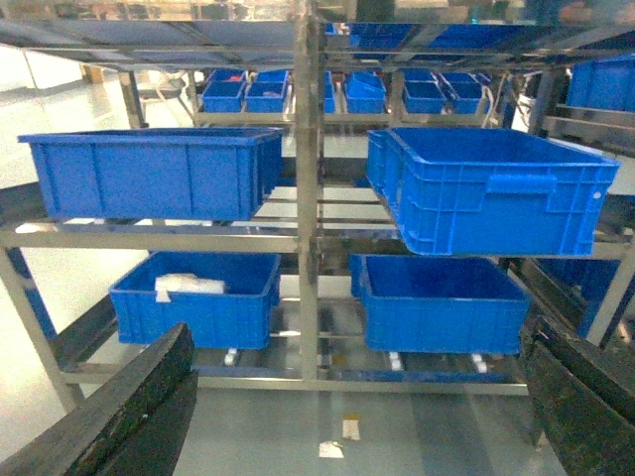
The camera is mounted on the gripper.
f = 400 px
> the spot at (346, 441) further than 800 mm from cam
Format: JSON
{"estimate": true}
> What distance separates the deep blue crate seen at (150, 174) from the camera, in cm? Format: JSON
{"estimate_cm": 80.7}
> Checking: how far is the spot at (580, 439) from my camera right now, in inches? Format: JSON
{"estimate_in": 3.2}
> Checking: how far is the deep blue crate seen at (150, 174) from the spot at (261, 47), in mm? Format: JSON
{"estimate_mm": 361}
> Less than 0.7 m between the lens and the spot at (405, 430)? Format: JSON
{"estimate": false}
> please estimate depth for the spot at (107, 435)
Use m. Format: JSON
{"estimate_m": 0.067}
